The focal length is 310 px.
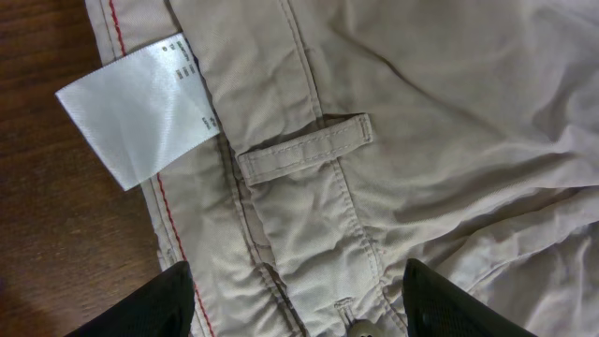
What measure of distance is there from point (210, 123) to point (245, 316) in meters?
0.088

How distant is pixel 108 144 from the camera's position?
0.343 ft

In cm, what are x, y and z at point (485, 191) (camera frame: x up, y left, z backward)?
(-1.1, -9.6, -15.6)

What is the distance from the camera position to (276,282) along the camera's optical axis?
0.453 ft

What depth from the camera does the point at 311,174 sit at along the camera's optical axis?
134 mm

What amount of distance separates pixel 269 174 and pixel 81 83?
0.235 feet

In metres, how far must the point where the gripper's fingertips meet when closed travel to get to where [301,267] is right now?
0.042

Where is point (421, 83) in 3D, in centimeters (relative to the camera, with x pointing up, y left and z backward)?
(4.0, -5.6, -14.0)

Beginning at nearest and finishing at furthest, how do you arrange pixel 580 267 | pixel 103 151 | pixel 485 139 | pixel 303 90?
pixel 103 151 < pixel 303 90 < pixel 485 139 < pixel 580 267

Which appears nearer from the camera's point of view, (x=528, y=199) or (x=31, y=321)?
(x=31, y=321)

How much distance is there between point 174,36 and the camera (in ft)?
0.354

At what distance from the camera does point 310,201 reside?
0.135 meters

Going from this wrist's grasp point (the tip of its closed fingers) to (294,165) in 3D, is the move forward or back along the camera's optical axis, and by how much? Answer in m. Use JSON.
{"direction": "forward", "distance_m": 0.034}

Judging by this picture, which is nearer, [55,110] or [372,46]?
[55,110]

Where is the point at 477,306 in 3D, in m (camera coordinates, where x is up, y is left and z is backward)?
(-0.029, -0.038, -0.064)

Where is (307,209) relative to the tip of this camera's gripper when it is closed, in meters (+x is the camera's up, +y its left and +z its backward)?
(0.016, -0.004, -0.040)

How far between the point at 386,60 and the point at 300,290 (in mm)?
110

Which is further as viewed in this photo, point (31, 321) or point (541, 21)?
point (541, 21)

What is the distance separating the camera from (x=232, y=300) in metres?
0.134

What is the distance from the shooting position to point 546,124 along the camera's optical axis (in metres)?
0.161

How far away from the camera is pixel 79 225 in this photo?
11.8cm

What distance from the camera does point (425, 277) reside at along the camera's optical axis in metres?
0.080

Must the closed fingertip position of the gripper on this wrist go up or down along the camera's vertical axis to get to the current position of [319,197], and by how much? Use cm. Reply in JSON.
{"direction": "up", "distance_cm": 2.1}

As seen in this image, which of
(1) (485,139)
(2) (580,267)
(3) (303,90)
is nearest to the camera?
(3) (303,90)

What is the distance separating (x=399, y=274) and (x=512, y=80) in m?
0.114

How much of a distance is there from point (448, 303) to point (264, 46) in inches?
4.18

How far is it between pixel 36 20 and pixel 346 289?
0.164 meters
